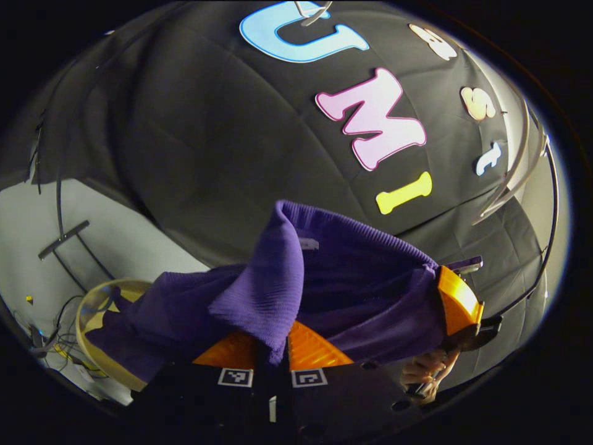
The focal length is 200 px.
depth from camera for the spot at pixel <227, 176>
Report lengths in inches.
Approximately 24in
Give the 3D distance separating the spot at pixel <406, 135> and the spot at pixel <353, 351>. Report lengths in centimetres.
Approximately 71cm
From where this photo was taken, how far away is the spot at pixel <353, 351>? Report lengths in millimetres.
Approximately 143mm
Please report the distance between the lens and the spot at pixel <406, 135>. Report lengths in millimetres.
Approximately 550mm
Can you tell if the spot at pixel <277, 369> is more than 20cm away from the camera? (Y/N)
N
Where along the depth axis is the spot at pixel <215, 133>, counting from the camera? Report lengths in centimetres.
Approximately 49cm
